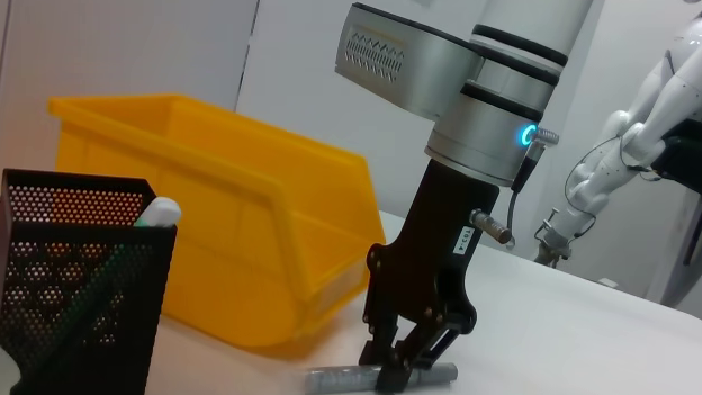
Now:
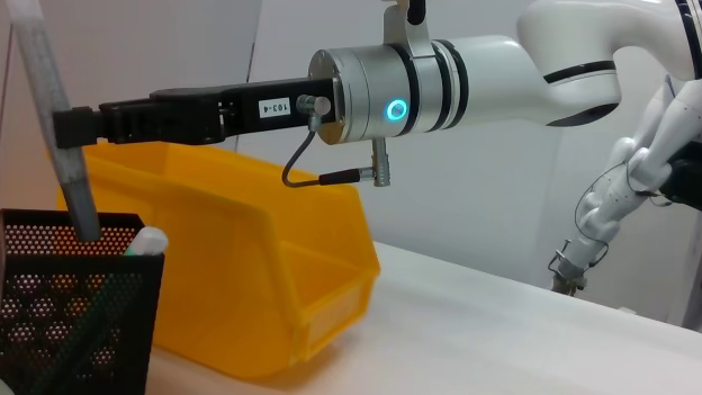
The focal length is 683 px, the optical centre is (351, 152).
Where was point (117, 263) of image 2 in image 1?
[128, 234]
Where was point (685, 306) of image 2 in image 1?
[667, 281]
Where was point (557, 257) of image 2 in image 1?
[544, 226]
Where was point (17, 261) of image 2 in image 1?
[23, 228]
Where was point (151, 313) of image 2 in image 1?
[160, 285]
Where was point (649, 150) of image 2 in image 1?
[645, 125]
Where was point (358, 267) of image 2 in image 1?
[363, 239]
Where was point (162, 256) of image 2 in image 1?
[174, 228]
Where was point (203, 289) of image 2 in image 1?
[207, 257]
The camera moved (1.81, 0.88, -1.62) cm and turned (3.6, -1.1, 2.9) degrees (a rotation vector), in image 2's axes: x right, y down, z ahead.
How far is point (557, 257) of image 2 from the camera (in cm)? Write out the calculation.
Match in image 1: (544, 226)
Lens distortion: small
With the camera's turn undone = (544, 226) rotated by (-3.6, 1.1, -2.9) degrees = (565, 260)
Parallax in x = 565 - 557 = 8 px, too small to triangulate
Depth by eye ≈ 207.3 cm
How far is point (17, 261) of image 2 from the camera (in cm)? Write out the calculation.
Match in image 1: (23, 228)
Lens distortion: small
With the camera's turn undone = (23, 228) rotated by (-3.6, 1.1, -2.9) degrees = (41, 287)
Parallax in y = 287 - 261 = 26 px
Pixels from centre = 287 - 152 = 135 px
Depth = (focal length * move down - pixels from centre * move ahead) / parallax = (683 * 0.88 - 135 * (-1.62)) / 26 = (601.04 - (-218.7)) / 26 = 819.74 / 26 = 31.5 cm
